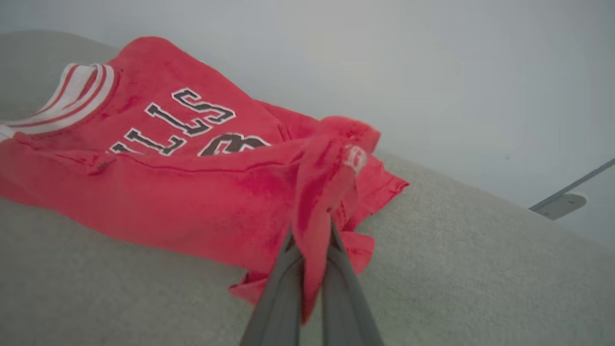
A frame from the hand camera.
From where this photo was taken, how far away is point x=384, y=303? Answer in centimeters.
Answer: About 18.8 cm.
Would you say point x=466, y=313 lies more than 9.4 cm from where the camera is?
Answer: Yes.
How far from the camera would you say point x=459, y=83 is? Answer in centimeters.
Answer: About 31.5 cm.
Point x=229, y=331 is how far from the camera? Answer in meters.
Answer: About 0.165 m.
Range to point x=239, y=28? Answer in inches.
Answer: About 14.2 in.
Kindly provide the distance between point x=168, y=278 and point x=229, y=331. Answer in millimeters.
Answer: About 62 mm.
